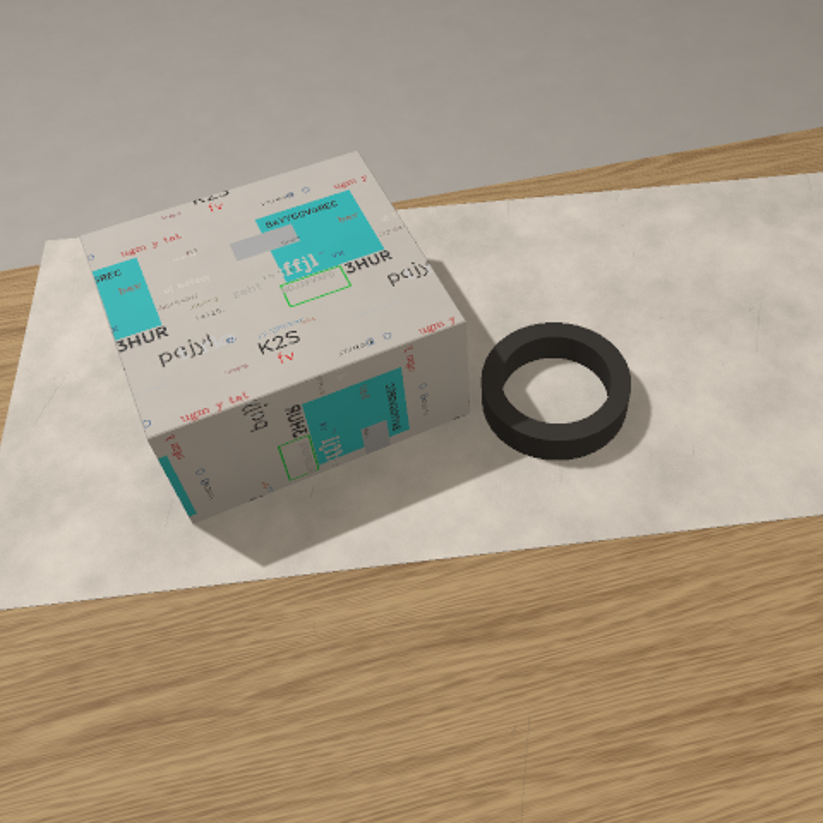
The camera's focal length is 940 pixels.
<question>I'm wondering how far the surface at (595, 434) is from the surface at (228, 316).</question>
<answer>24.7 cm</answer>
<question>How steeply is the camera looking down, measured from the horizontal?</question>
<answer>54°</answer>
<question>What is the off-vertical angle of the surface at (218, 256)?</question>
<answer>90°</answer>
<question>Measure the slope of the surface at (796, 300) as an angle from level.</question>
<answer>0°</answer>
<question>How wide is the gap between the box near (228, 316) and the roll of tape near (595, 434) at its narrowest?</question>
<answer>0.9 cm</answer>
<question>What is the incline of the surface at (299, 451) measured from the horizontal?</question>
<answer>90°</answer>
